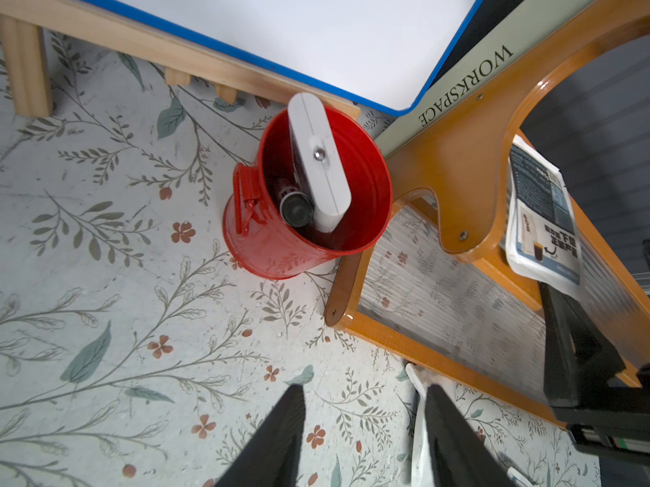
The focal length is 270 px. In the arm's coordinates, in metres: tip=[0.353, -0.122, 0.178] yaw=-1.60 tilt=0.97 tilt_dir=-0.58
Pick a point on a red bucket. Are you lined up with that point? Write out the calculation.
Red bucket: pixel (272, 251)
Going straight down, the gripper lands at: (238, 364)
Gap right in the image ≈ -0.005 m, after correcting for the viewing angle (in raw pixels, the point is right of the landing spot)
Gap up in the image ≈ 0.071 m
Image right, in the arm's axes = (cos(yaw), sin(yaw)) = (cos(-1.60), sin(-1.60)) = (-0.029, -1.000)
Image up, in the arm's axes = (-sin(yaw), cos(yaw)) = (1.000, -0.029)
Move = gap right × image right + gap up × image up = -0.005 × (-0.029, -1.000) + 0.071 × (1.000, -0.029) = (0.071, 0.003) m
New position = tip + move = (0.353, -0.122) + (0.071, 0.003) = (0.424, -0.119) m
Distance to move = √(0.071² + 0.003²) = 0.071 m
Lined up (within 0.02 m)? 0.071 ≥ 0.02, so no
